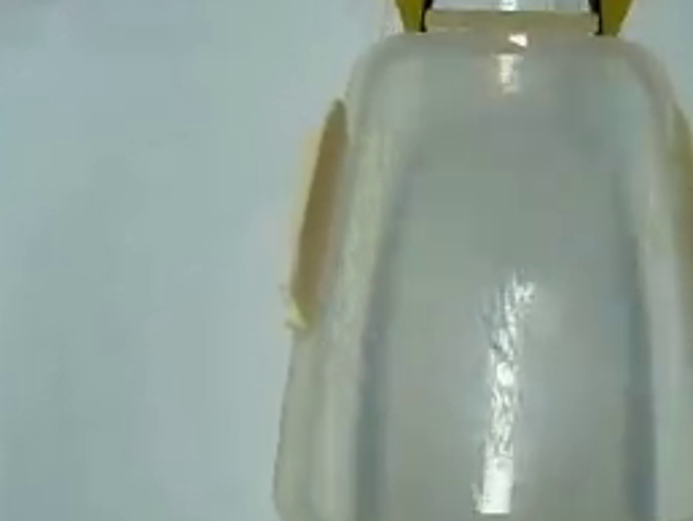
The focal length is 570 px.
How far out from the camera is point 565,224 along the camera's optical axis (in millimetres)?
155

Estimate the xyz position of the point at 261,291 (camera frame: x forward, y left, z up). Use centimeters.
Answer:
(25.6, 3.9, -1.3)

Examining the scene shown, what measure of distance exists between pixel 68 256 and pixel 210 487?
163mm

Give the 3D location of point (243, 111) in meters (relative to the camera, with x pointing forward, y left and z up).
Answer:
(0.317, 0.062, 0.085)

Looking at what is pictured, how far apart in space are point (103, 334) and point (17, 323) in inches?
2.89

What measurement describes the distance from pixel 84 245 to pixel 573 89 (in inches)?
10.31

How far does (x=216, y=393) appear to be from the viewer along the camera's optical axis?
0.237 m

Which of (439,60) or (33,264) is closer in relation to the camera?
(439,60)

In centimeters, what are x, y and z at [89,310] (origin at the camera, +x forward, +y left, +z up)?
(27.7, 13.7, -2.2)

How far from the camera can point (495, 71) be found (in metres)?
0.180

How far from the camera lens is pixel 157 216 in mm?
295

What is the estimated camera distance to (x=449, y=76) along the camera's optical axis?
0.599 feet

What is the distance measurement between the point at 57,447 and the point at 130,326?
0.071m

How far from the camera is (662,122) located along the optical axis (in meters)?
0.160

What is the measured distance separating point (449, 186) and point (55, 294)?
0.770ft

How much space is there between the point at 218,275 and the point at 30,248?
147 mm

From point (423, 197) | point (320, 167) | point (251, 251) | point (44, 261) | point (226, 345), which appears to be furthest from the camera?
point (44, 261)

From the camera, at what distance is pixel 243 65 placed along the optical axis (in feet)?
1.115

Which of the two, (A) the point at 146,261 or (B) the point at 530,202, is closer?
(B) the point at 530,202

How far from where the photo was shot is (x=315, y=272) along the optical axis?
0.137 metres

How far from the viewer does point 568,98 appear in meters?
0.171

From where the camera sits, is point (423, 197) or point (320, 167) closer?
point (320, 167)

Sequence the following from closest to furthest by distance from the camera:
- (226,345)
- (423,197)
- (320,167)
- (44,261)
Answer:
(320,167) < (423,197) < (226,345) < (44,261)
